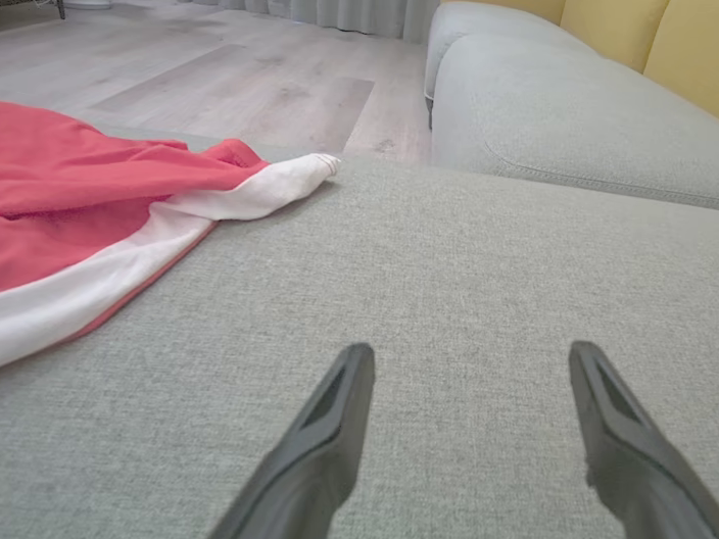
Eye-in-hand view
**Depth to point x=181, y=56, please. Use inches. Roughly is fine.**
I'd say 90 in.

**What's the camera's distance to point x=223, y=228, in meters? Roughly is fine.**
It's 0.29 m away.

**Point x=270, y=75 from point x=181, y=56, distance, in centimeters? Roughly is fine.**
Estimated: 38 cm.

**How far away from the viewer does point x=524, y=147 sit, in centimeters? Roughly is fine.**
It's roughly 61 cm from the lens.

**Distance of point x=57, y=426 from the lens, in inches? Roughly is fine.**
The depth is 7 in.

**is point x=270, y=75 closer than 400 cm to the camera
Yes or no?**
yes

